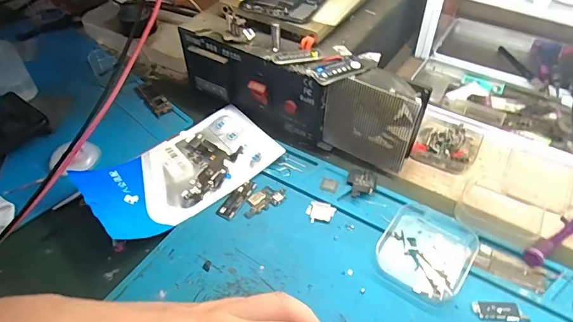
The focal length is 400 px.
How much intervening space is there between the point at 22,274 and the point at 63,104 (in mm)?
187

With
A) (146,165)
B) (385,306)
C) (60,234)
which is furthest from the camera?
(146,165)

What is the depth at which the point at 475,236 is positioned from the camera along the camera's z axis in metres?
0.32

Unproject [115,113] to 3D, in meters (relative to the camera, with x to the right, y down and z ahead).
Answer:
(-0.173, -0.048, 0.407)

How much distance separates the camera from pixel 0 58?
39.5 cm

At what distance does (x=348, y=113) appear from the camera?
35.3cm

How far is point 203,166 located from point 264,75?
9.9cm

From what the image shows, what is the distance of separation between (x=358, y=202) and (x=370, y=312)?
9.6 centimetres

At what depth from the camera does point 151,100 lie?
0.43 metres

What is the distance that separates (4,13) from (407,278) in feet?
2.06

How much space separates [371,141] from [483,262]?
132 mm

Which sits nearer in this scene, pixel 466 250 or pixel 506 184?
pixel 466 250

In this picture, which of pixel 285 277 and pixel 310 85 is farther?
pixel 310 85

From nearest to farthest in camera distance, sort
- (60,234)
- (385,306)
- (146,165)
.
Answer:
(385,306) → (60,234) → (146,165)

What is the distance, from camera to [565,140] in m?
0.40

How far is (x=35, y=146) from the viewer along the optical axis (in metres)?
0.39

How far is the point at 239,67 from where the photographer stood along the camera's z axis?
372 millimetres

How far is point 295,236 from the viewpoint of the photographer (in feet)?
1.06

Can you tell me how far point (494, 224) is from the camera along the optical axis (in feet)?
1.07

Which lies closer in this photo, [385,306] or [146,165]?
[385,306]

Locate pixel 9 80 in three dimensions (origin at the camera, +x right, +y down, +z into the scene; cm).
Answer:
(-29.0, -8.5, 42.2)

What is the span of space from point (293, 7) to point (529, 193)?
0.873 feet

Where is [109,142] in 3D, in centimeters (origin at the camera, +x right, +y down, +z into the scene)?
(-17.2, -1.8, 39.2)
